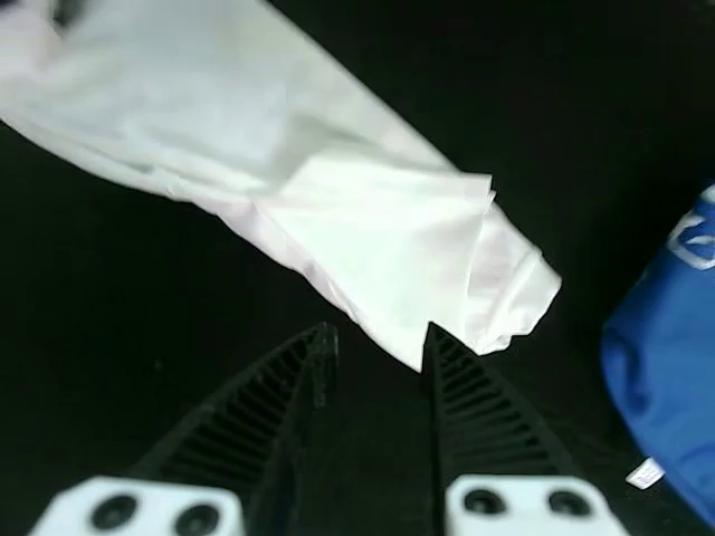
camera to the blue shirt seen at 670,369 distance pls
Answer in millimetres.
It's roughly 267 mm from the lens.
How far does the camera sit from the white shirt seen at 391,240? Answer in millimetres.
The camera is 296 mm from the white shirt seen at 391,240.
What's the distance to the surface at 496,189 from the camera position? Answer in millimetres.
Its depth is about 317 mm.
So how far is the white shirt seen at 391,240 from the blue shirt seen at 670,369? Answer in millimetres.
Best guess: 162 mm.
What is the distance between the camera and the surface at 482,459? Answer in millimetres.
Somewhere near 86 mm.
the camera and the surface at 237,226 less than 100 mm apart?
no
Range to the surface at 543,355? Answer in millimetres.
I'd estimate 316 mm.
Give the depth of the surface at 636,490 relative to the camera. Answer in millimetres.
It's about 319 mm away.
